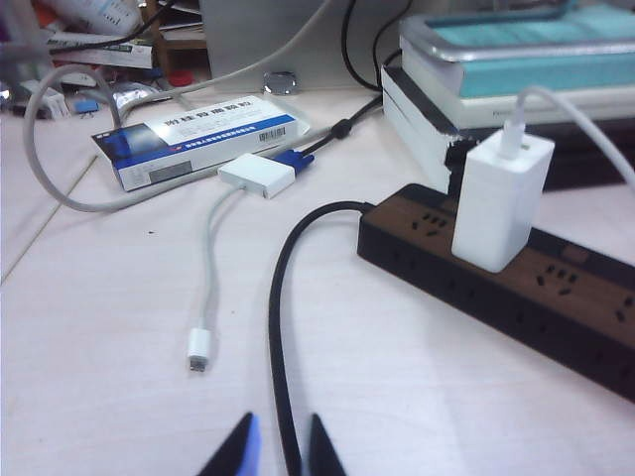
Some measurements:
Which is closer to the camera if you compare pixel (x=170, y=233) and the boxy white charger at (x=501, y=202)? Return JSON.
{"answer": "boxy white charger at (x=501, y=202)"}
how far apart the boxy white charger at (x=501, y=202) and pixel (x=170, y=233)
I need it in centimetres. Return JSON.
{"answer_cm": 24.9}
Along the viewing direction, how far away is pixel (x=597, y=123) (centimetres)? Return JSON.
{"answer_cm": 39.5}
